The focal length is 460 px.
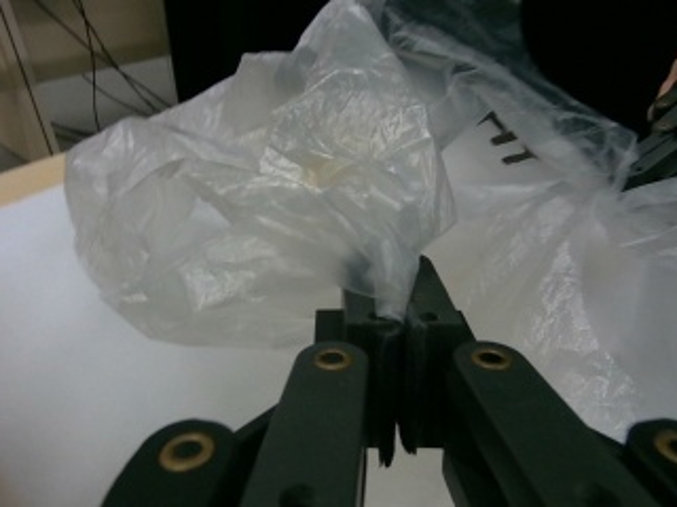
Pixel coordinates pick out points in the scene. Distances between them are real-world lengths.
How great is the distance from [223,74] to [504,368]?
1606 millimetres

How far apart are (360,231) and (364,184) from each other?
1.3cm

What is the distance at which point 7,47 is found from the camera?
1.347 m

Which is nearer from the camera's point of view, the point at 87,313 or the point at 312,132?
the point at 312,132

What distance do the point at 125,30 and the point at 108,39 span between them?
0.066 m

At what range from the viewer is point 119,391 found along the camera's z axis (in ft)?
0.837

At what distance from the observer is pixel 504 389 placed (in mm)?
62

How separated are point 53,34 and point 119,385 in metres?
1.567

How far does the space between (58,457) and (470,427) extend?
0.237 m

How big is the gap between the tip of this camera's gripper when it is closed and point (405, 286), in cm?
1.7

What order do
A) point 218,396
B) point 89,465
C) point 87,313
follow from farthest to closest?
1. point 87,313
2. point 218,396
3. point 89,465

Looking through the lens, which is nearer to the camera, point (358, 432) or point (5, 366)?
point (358, 432)

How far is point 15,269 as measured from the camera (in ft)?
1.063

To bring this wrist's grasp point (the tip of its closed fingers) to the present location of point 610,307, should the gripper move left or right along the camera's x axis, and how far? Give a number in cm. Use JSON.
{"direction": "right", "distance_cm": 19.1}

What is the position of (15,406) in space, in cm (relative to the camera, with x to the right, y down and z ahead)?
(-17.1, 8.2, 24.3)

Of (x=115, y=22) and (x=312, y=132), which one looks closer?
(x=312, y=132)

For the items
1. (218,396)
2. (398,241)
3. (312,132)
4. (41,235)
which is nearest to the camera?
(398,241)

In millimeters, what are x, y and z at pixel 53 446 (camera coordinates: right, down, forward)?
(-142, 97, 228)

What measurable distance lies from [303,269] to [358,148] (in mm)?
34

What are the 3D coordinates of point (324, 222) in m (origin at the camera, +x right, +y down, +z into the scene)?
(-0.003, -0.007, 0.109)

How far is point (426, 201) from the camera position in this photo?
112 mm

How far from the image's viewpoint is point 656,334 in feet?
1.054

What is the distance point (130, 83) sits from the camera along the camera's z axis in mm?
1701

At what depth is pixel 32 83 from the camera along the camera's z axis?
1.440 metres

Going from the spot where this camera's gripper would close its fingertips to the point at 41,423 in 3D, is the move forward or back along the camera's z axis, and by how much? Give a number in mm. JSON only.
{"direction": "forward", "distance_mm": 125}

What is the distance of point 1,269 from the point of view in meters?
0.323

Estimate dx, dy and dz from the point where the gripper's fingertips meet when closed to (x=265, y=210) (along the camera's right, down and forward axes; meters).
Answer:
(-0.030, -0.018, 0.006)
